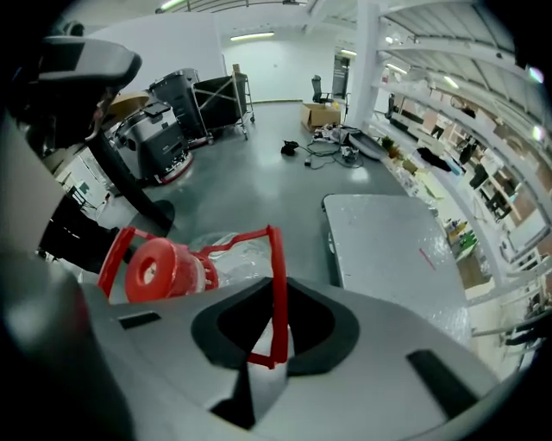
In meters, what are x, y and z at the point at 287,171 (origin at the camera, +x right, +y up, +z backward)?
(0.077, 0.349, -0.988)

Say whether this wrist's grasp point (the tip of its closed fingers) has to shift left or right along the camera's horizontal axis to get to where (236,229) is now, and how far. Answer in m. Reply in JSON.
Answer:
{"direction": "left", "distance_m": 0.223}

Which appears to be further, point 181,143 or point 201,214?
point 181,143

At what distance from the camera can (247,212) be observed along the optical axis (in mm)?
774

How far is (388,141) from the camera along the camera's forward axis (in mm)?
1119

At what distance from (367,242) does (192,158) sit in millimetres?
1757

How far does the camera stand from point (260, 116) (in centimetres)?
220.1

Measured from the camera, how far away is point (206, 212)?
0.79 metres

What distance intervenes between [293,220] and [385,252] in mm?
469

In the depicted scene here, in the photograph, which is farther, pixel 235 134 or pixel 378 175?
pixel 235 134

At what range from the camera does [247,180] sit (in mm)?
955

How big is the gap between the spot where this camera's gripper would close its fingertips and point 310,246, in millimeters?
555

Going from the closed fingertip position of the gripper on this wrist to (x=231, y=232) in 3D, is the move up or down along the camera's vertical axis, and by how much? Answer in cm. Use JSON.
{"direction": "down", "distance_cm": 4.0}

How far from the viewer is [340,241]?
423mm

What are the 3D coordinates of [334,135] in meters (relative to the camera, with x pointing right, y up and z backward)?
(0.608, 0.871, -1.207)

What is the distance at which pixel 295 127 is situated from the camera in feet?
5.37

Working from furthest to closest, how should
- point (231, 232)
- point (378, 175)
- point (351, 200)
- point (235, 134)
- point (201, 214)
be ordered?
1. point (235, 134)
2. point (378, 175)
3. point (201, 214)
4. point (231, 232)
5. point (351, 200)

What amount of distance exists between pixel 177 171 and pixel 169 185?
158 mm

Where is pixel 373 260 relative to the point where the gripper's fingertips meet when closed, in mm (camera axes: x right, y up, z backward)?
(332, -98, -263)

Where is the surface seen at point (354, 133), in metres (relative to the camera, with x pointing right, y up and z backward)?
(0.821, 0.879, -1.129)

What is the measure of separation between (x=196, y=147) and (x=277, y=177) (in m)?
1.41

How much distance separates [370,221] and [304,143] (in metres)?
1.17

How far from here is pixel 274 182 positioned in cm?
91.9

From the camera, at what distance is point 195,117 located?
121.7 centimetres

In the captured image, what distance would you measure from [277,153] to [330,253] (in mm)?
1010

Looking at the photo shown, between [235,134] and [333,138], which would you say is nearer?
[333,138]

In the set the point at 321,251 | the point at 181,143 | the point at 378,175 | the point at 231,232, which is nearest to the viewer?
the point at 321,251
